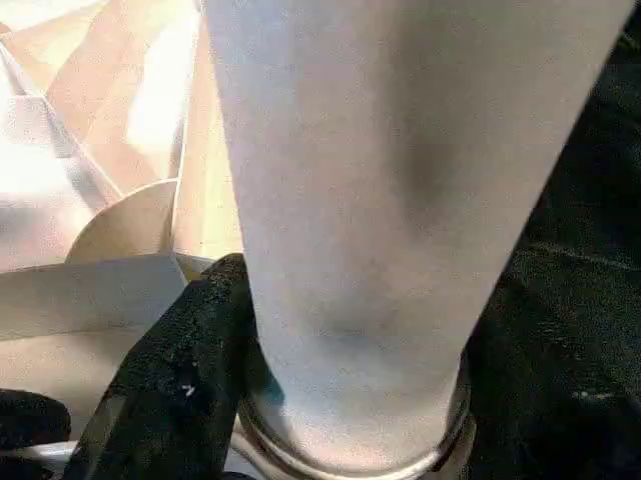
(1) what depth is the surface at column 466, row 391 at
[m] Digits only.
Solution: 0.086
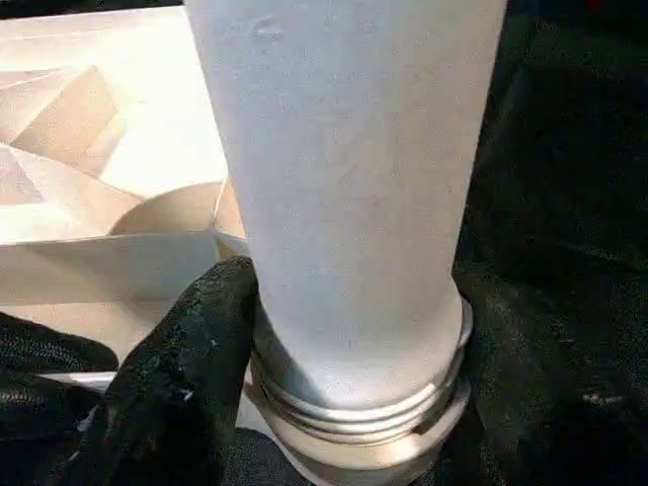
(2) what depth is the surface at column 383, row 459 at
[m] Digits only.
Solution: 0.081
